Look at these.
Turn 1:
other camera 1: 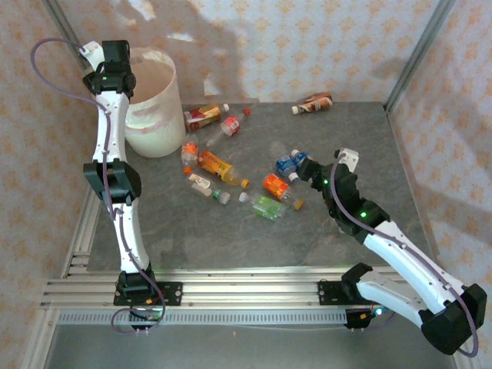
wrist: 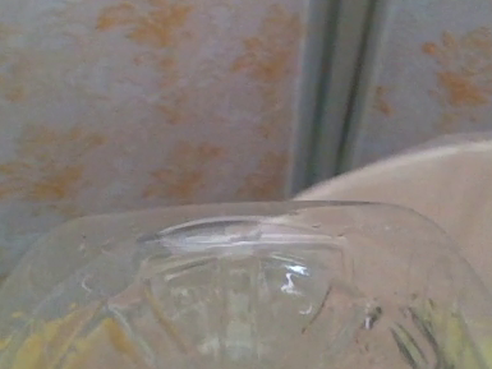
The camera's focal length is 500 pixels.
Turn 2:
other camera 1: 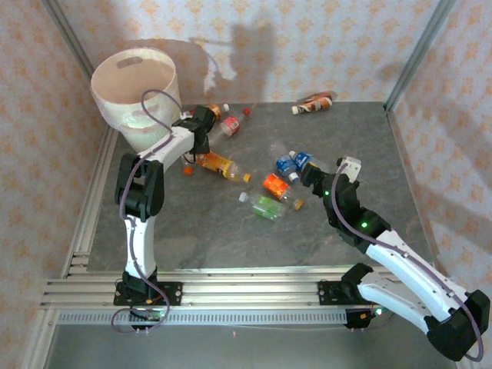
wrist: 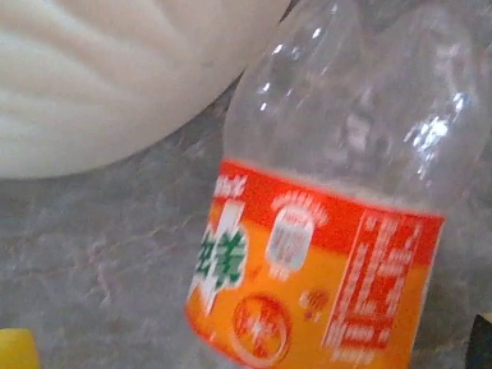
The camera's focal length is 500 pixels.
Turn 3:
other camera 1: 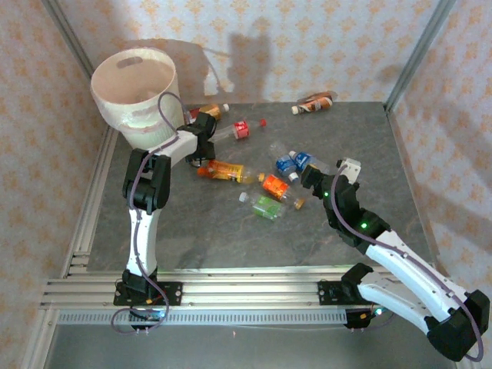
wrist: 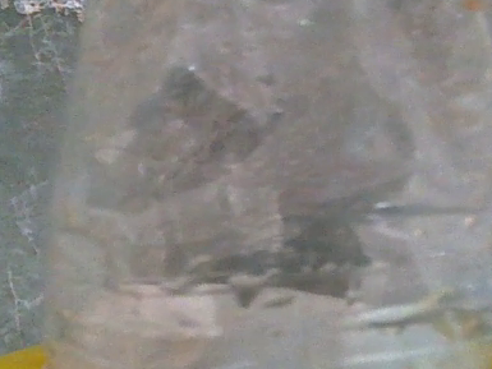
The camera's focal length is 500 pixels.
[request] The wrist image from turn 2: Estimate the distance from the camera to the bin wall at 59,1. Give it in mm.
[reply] It's about 81 millimetres away.
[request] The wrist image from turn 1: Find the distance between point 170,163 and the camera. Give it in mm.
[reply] Roughly 299 millimetres.
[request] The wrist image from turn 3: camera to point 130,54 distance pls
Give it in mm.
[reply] Point 130,54 sits about 91 millimetres away.
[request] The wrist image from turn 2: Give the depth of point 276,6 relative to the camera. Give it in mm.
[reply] Looks like 155 millimetres.
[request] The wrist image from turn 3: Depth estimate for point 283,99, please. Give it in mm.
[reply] Looks like 85 millimetres.
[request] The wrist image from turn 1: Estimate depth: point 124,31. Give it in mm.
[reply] The camera is 216 millimetres from point 124,31.
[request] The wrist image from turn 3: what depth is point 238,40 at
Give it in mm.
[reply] Depth: 86 millimetres.
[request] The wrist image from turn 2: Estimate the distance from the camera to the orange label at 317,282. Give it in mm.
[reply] Around 105 millimetres.
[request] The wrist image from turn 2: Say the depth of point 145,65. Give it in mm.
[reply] I'd say 118 millimetres.
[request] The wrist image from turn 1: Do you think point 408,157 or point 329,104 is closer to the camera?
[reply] Point 408,157 is closer to the camera.
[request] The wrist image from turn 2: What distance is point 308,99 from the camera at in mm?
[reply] That's 114 millimetres.
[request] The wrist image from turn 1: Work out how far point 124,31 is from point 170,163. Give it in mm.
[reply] Looks like 100 millimetres.
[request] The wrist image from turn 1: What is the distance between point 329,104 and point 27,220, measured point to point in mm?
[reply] That's roughly 198 millimetres.
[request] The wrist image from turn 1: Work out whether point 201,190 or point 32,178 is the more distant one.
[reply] point 201,190
